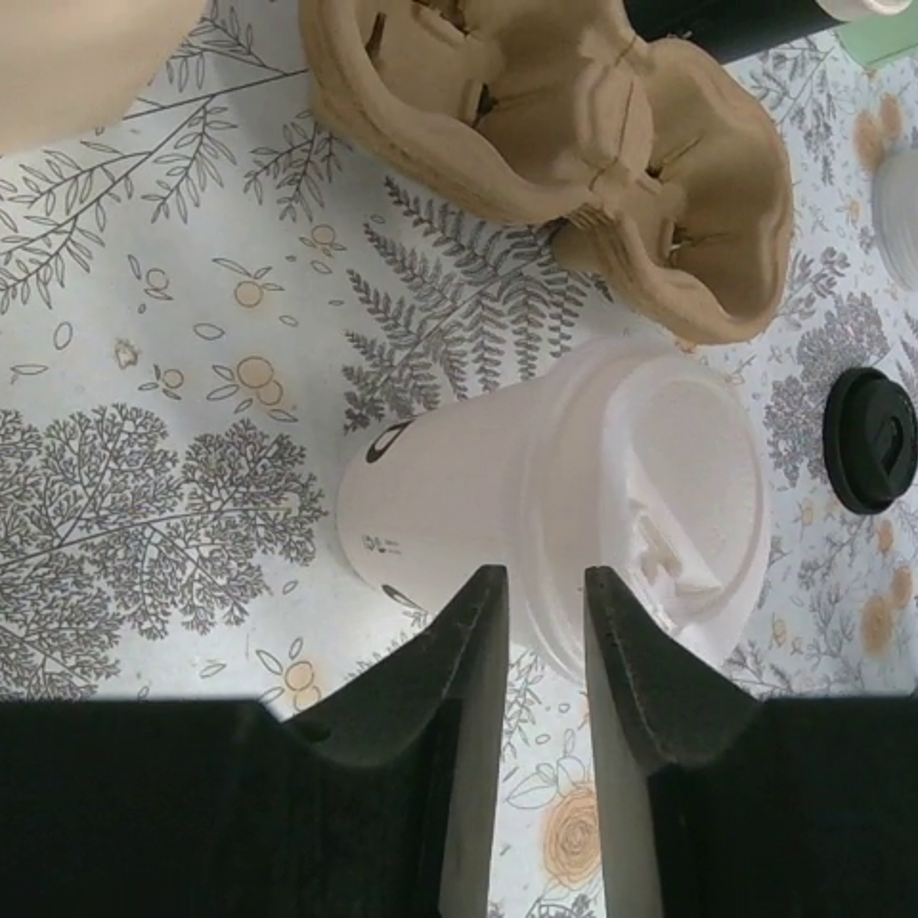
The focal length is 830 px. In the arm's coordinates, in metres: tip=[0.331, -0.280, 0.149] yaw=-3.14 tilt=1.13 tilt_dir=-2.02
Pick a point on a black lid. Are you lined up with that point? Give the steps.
Black lid: at (869, 425)
Spot straight below the gripper: (247, 553)
Error right in the image: about 0.348 m
Error up in the image: about 0.068 m
Image right, in the arm's axes = (cos(yaw), sin(yaw)) = (cos(-3.14), sin(-3.14)) = (-1.000, -0.002)
Image up, in the arm's axes = (-sin(yaw), cos(yaw)) = (0.002, -1.000)
Move = error right * image right + error up * image up = 0.348 * (-1.000, -0.002) + 0.068 * (0.002, -1.000) = (-0.348, -0.069) m
Goal = tip + move = (0.331, -0.280) + (-0.348, -0.069) = (-0.017, -0.349) m
Length of the move = sqrt((-0.348)^2 + (-0.069)^2) = 0.355 m
Lined up (within 0.02 m)? 0.355 >= 0.02, so no
